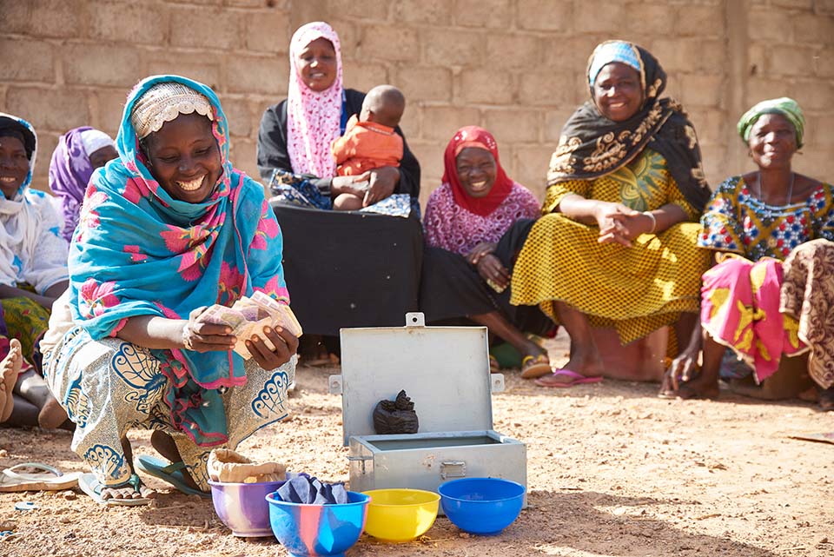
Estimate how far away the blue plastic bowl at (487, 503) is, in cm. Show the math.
Opposite edges: (437, 491), (526, 491)
Physical size ≈ 27.0 cm
Size in pixels = 526 - 437 = 89 px
Focal length ≈ 970 px
Distance from the camera = focal length · physical size / size in pixels = 970 · 27.0 / 89 = 294.3 cm
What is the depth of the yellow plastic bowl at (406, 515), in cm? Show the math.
Opposite edges: (365, 516), (437, 515)
Physical size ≈ 21.1 cm
Size in pixels = √((437 - 365)² + (516 - 515)²) = 72 px
Distance from the camera = focal length · physical size / size in pixels = 970 · 21.1 / 72 = 284.3 cm
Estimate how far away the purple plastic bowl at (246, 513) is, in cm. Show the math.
Opposite edges: (209, 482), (283, 482)
Physical size ≈ 22.3 cm
Size in pixels = 283 - 209 = 74 px
Distance from the camera = focal length · physical size / size in pixels = 970 · 22.3 / 74 = 292.3 cm
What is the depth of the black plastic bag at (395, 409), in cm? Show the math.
Opposite edges: (372, 416), (418, 417)
Physical size ≈ 16.1 cm
Size in pixels = √((418 - 372)² + (417 - 416)²) = 46 px
Distance from the camera = focal length · physical size / size in pixels = 970 · 16.1 / 46 = 339.5 cm
